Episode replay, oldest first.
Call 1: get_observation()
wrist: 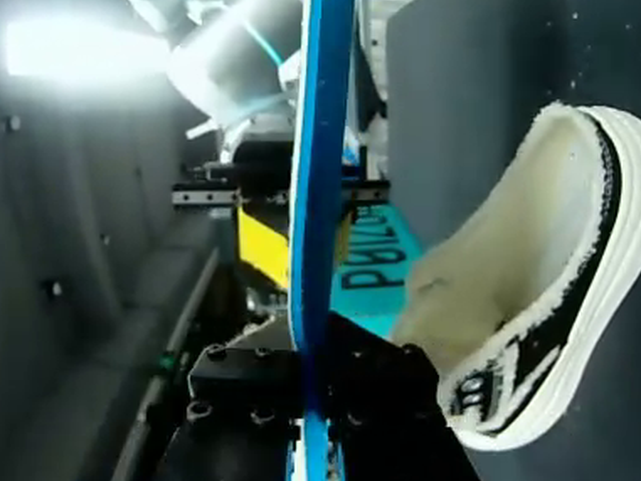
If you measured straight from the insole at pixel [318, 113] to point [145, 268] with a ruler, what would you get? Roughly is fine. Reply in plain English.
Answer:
Going straight from the insole at pixel [318, 113] to point [145, 268] covers 4.6 m.
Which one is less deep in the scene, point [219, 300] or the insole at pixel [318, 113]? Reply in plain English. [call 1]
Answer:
Between point [219, 300] and the insole at pixel [318, 113], the lens is nearest to the insole at pixel [318, 113].
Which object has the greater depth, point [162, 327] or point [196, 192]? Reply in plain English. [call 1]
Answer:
Between point [196, 192] and point [162, 327], the one that lies farther from the camera is point [162, 327].
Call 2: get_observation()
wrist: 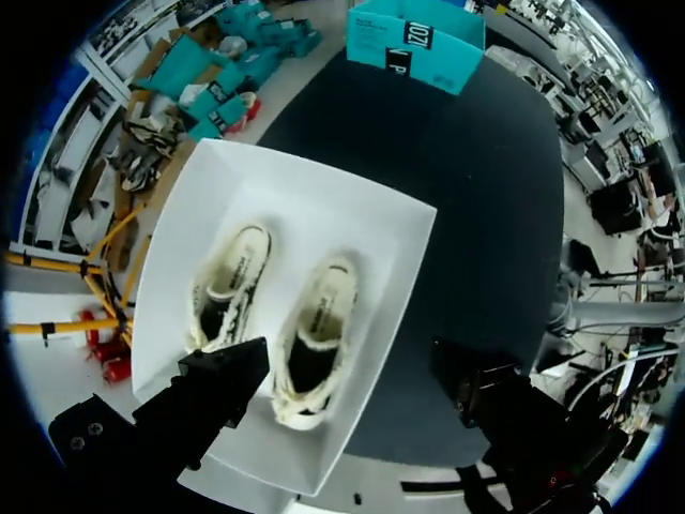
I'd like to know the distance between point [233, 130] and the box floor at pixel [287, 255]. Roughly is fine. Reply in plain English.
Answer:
The box floor at pixel [287, 255] lies at a distance from point [233, 130] of about 1.2 m.
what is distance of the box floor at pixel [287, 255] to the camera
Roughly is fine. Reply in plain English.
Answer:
The box floor at pixel [287, 255] appears at a camera distance of 0.3 m.
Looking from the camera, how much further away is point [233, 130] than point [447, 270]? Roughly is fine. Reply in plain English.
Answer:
Depth-wise, point [233, 130] exceeds point [447, 270] by 0.7 m.
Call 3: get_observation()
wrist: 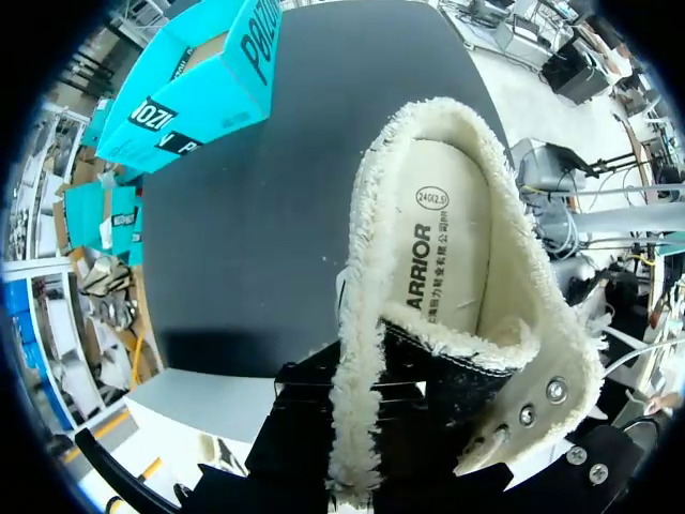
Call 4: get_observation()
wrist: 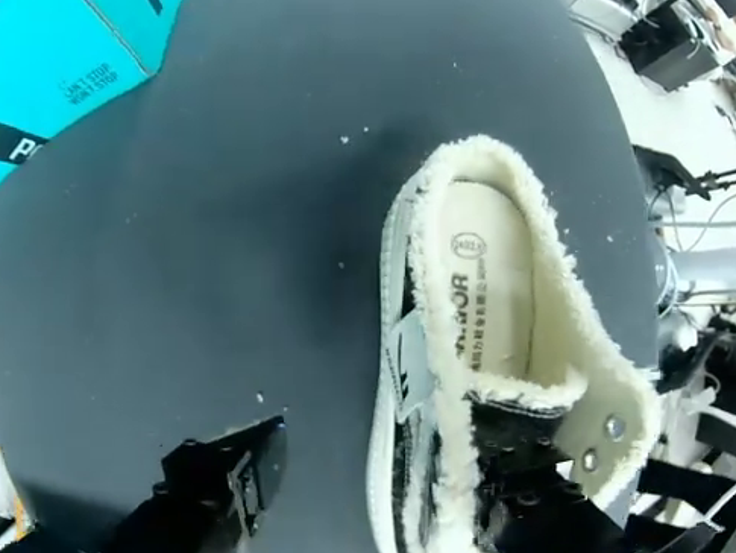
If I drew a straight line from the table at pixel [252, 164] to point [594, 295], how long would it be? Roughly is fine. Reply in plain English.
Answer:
The real-world distance between the table at pixel [252, 164] and point [594, 295] is approximately 0.2 m.
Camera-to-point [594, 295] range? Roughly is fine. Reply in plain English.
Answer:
Measured from the camera, point [594, 295] is 0.2 m away.
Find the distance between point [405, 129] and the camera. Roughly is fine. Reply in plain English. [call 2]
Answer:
Seen from the camera, point [405, 129] lies at a depth of 0.4 m.
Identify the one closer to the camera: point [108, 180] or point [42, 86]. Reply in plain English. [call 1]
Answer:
Between point [108, 180] and point [42, 86], the lens is nearest to point [42, 86].
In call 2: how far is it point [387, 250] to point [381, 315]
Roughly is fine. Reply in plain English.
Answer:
Measured point to point, point [387, 250] and point [381, 315] are 0.1 m apart.
